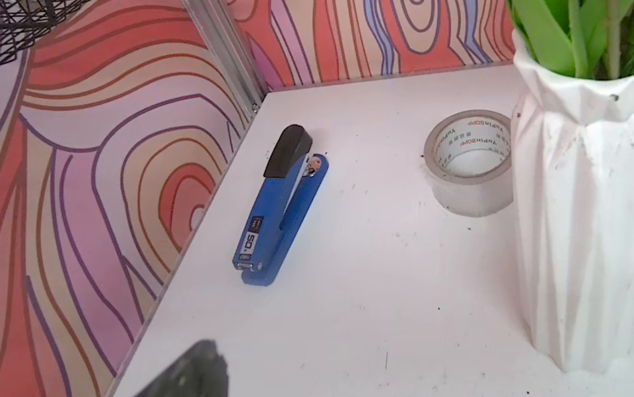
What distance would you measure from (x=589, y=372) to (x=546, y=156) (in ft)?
0.66

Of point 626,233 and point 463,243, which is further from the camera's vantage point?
point 463,243

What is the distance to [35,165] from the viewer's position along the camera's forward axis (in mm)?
450

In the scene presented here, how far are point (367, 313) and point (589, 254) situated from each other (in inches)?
8.83

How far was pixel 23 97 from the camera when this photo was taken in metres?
0.44

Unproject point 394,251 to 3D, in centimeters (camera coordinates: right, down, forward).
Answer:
(7.6, 4.5, 42.7)

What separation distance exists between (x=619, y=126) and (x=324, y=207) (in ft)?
1.17

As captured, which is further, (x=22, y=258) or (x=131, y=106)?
(x=131, y=106)

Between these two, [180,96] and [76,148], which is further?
[180,96]

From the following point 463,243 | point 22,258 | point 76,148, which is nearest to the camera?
point 463,243

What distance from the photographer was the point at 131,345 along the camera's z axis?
1.776ft

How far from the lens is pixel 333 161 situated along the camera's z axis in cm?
53.5

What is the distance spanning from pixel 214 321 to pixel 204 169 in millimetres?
235

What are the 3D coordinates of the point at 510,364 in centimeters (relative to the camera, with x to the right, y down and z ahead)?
(14.5, 11.5, 32.7)

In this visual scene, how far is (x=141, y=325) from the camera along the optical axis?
0.55 metres

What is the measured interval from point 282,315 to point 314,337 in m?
0.04

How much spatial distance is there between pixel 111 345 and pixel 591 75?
0.50 m

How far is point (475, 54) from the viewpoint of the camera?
1.874ft

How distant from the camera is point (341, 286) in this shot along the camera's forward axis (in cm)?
42.8

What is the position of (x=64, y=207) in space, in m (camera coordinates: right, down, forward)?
(-0.212, 0.000, 0.472)

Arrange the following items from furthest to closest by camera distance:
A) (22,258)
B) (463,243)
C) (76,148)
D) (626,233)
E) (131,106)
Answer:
1. (131,106)
2. (76,148)
3. (22,258)
4. (463,243)
5. (626,233)

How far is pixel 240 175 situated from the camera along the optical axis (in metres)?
0.58

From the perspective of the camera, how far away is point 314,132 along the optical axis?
0.58m
